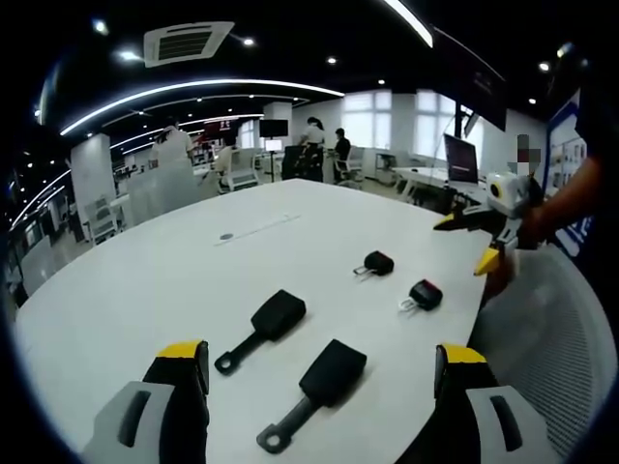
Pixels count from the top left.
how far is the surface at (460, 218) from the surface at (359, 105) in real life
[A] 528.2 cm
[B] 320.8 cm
A

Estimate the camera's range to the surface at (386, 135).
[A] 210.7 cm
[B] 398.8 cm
B

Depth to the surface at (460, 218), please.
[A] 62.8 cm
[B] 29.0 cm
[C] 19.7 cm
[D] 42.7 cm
B

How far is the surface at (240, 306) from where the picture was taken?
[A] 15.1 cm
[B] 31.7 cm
B

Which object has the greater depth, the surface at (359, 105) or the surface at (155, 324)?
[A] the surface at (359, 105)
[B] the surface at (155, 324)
A

